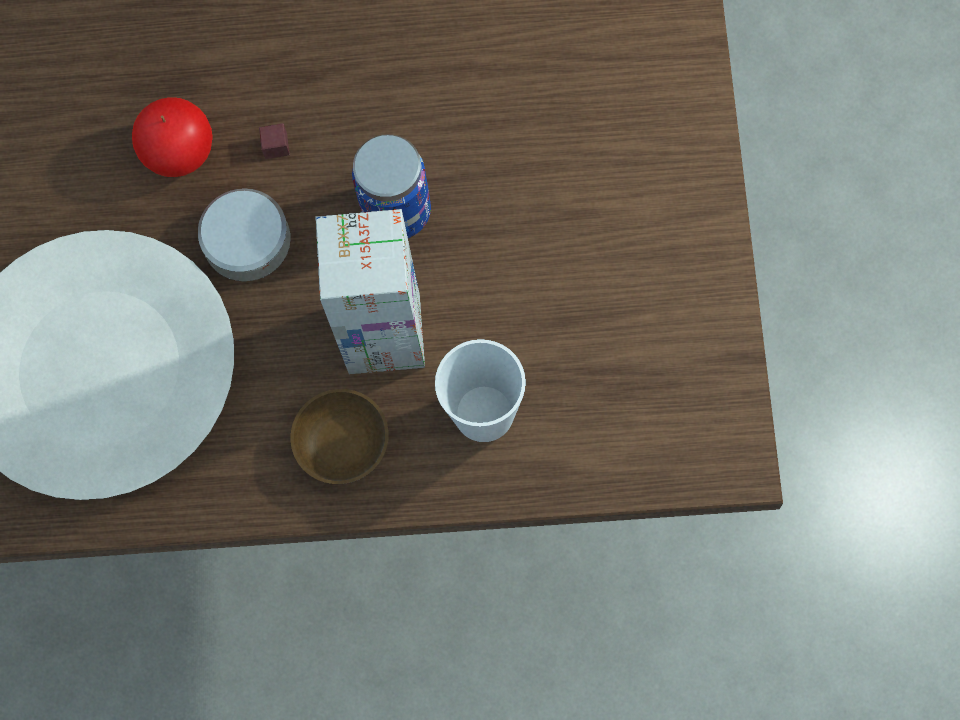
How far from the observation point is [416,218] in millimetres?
1566

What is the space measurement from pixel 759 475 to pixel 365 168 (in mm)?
457

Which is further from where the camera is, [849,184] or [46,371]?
[849,184]

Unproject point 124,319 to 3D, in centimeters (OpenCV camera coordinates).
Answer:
(-34.0, -3.9, 158.5)

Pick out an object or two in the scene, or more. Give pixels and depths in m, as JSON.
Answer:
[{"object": "bowl", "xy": [339, 436], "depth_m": 1.542}, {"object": "cup", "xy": [480, 388], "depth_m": 1.551}]

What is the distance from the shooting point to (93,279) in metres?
1.594

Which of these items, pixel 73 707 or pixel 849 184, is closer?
pixel 73 707

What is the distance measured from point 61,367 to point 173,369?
10.7 cm

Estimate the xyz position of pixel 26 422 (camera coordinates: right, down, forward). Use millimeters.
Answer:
(-425, 59, 1555)

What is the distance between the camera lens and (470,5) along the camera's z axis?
167.6 cm

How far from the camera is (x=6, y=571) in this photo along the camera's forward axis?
2428 mm

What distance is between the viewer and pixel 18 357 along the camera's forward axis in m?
1.576

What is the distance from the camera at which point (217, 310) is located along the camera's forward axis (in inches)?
61.66

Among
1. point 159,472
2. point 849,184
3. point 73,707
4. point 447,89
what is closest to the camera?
point 159,472

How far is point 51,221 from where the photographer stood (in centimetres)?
162.2

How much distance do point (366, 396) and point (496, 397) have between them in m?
0.122

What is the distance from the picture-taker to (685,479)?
152.2 centimetres

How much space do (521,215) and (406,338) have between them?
207mm
